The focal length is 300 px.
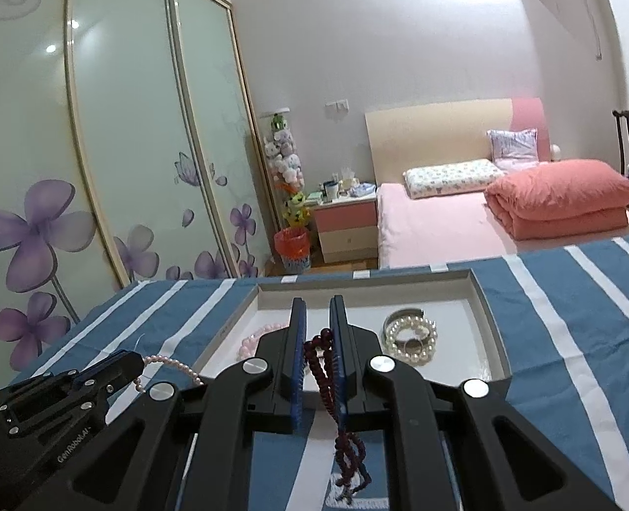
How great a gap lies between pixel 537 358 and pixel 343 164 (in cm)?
216.9

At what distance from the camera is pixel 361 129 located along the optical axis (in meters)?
2.121

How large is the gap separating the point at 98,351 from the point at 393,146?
6.981 feet

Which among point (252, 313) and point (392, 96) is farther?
point (392, 96)

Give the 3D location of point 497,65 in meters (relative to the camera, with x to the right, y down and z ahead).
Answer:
(1.395, -1.409, 1.660)

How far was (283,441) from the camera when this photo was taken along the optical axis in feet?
0.798

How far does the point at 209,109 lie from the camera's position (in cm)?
165.7

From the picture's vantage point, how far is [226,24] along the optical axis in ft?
5.927

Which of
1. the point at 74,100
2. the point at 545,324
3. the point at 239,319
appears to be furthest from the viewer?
the point at 74,100

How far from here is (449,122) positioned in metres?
1.894

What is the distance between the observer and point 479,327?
314 millimetres

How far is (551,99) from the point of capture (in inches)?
64.39

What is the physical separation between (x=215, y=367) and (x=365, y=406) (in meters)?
0.314

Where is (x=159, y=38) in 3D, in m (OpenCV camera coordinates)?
(-0.844, -1.135, 1.160)

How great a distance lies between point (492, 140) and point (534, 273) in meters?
1.908

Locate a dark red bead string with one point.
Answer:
(323, 368)

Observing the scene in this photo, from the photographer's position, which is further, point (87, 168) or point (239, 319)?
point (87, 168)

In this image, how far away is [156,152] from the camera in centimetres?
124.6
